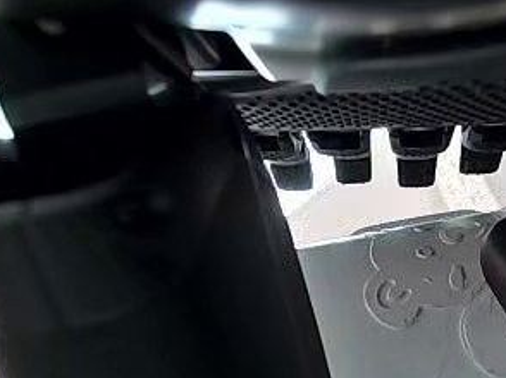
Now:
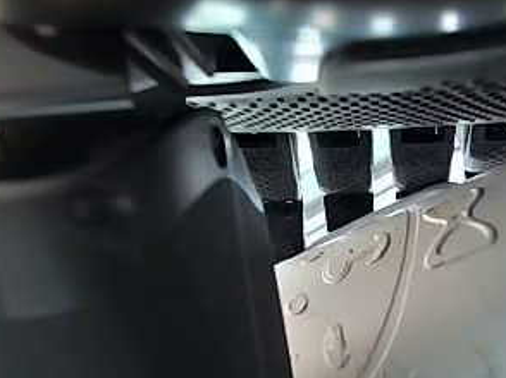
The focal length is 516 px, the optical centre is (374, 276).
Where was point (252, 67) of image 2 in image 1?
on the gripper
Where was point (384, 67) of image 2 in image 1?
on the gripper
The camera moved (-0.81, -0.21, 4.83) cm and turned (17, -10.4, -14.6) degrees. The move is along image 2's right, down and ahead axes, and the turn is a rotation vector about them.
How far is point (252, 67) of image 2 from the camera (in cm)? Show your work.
In image 1: it moves with the camera, so can't triangulate
Depth ≈ 6.5 cm
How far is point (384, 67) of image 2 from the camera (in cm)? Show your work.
In image 1: it moves with the camera, so can't triangulate
Depth ≈ 5.8 cm
